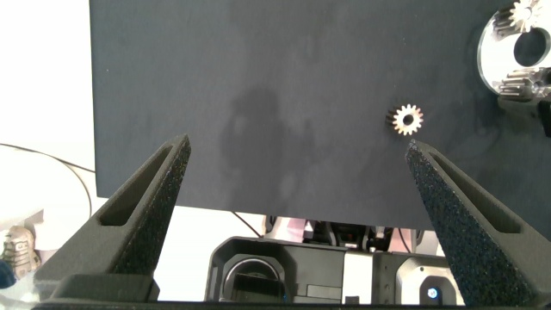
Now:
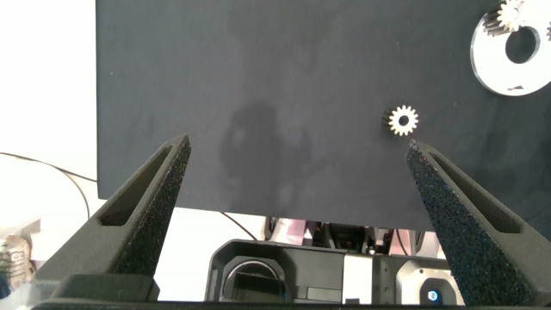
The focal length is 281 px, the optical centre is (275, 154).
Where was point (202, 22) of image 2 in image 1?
[201, 17]
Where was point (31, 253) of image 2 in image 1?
[35, 243]
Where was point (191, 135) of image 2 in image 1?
[191, 134]
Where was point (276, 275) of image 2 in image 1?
[276, 273]
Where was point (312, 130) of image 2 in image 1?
[314, 129]
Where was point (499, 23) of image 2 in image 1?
[510, 23]
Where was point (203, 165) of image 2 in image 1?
[202, 164]
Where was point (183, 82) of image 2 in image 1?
[181, 79]
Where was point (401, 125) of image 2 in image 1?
[405, 124]
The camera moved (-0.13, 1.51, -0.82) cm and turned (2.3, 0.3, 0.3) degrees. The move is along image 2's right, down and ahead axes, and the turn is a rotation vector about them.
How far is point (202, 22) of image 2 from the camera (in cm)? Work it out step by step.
In image 1: (201, 17)
Lens distortion: small
Without the rotation = (201, 17) rotated by (-2.3, -0.3, -0.3) degrees = (200, 31)
Shift in y = 31 - 22 = 9 px, too small to triangulate
Depth ≈ 37.7 cm
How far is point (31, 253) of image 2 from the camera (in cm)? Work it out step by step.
In image 1: (35, 243)
Lens distortion: small
Without the rotation = (35, 243) rotated by (-2.3, -0.3, -0.3) degrees = (30, 257)
Shift in y = 257 - 253 = 4 px, too small to triangulate
Depth ≈ 126.4 cm
